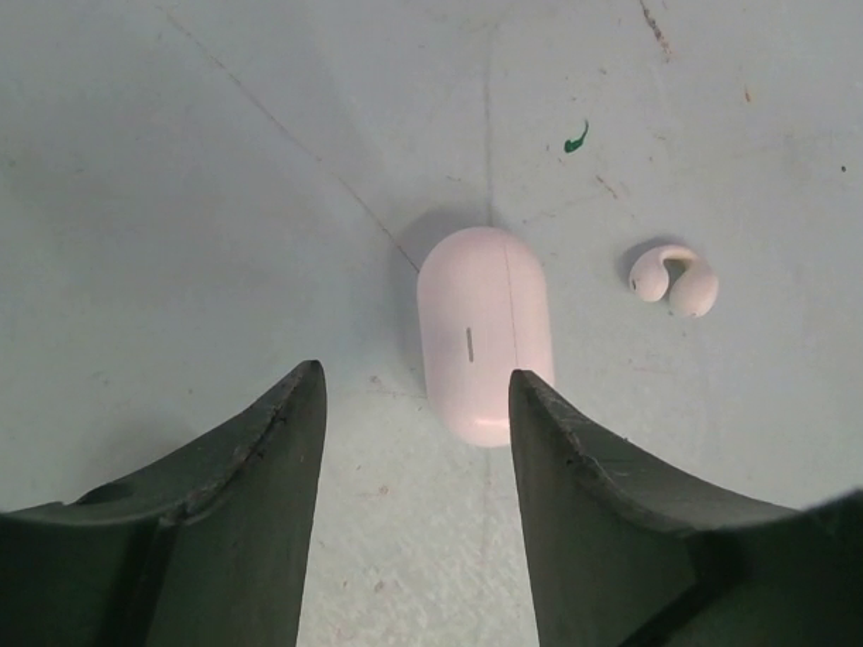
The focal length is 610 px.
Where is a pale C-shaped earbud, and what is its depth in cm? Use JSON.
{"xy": [694, 293], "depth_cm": 19.7}
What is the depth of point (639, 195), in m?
0.205
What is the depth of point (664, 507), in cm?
6.8
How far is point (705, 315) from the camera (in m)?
0.210
